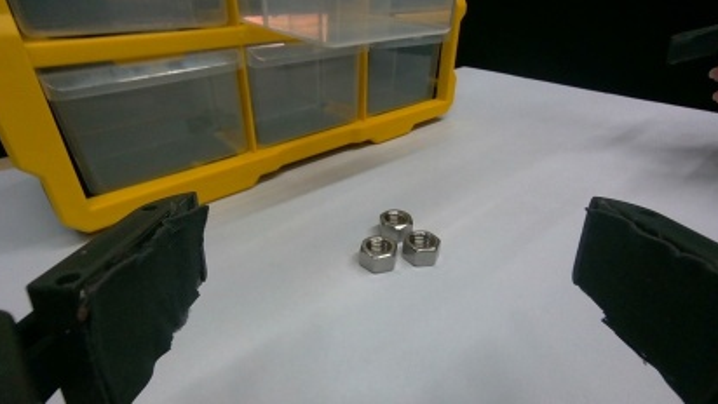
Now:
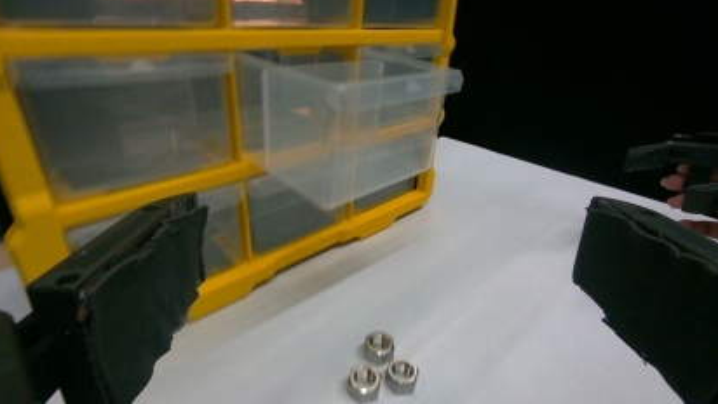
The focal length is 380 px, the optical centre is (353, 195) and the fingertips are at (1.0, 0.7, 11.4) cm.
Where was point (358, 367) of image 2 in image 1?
[372, 237]
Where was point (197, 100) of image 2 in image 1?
out of view
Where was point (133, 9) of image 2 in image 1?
out of view
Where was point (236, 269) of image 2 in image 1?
[239, 156]
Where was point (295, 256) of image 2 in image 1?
[304, 153]
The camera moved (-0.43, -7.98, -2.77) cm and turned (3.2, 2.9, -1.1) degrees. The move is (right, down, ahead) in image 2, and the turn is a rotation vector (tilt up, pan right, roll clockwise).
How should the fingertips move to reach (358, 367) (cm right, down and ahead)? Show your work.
Match in image 1: (372, 237)
Lens distortion: small
Corrected for the turn = (372, 237) rotated by (-3.2, -2.9, 1.1) degrees = (352, 259)
Disparity in y = 259 − 367 = -108 px
Pixels from centre = 259 − 195 = 64 px
Depth = (focal length × move down − pixels from centre × move ahead) ÷ disparity = (380 × (-7.98) − 64 × (-2.77)) ÷ (-108) = (-3032.4 − (-177.28)) ÷ (-108) = -2855.12 ÷ (-108) = 26.4 cm
Right of the camera = (x − centre x) × depth ÷ focal length = (358 − 353) × 26.4 ÷ 380 = 0.3 cm
Down from the camera = (y − centre y) × depth ÷ focal length = (367 − 195) × 26.4 ÷ 380 = 11.9 cm
Offset = (right, down, depth) − fingertips = (0.3, 11.9, 26.4) − (1.0, 0.7, 11.4) = (-0.7, 11.2, 15.0) cm
If I closed now, would that point be between the fingertips? no
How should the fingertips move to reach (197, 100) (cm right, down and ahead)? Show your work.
Match in image 1: out of view, so can't triangulate
Estimated depth ≈ 25.5 cm
Right of the camera ≈ -10.6 cm
Down from the camera ≈ -6.5 cm
Offset = (right, down, depth) − fingertips = (-10.6, -6.5, 25.5) − (1.0, 0.7, 11.4) = (-11.6, -7.2, 14.1) cm
If I closed now, would that point be between the fingertips? no
